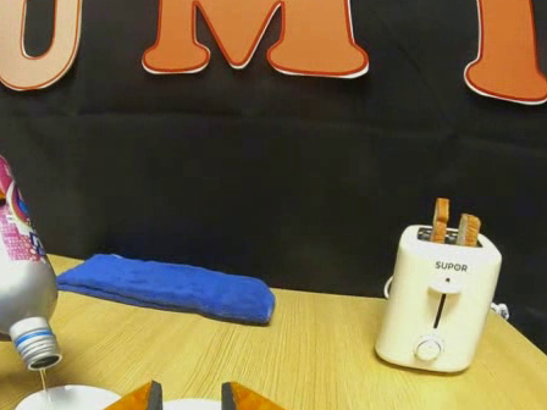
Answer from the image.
<question>What depth would a depth sensor at the camera report for the blue cloth at <169, 287>?</question>
<answer>Roughly 55 cm</answer>
<question>Which is nearer to the camera, would you say: the surface at <486, 105> or the toaster at <438, 298>?</question>
<answer>The toaster at <438, 298></answer>
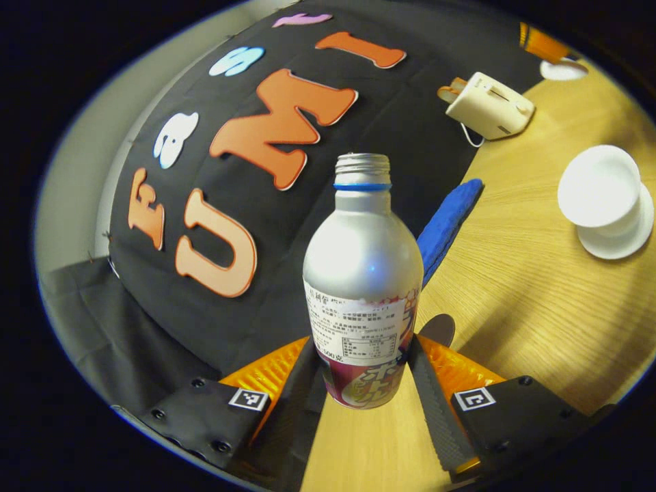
<question>What depth would a depth sensor at the camera report for the surface at <233, 214>?</question>
<answer>Roughly 47 cm</answer>
<question>Which is nearer to the camera, would you say: the surface at <379, 293> or the surface at <281, 337>?</question>
<answer>The surface at <379, 293></answer>
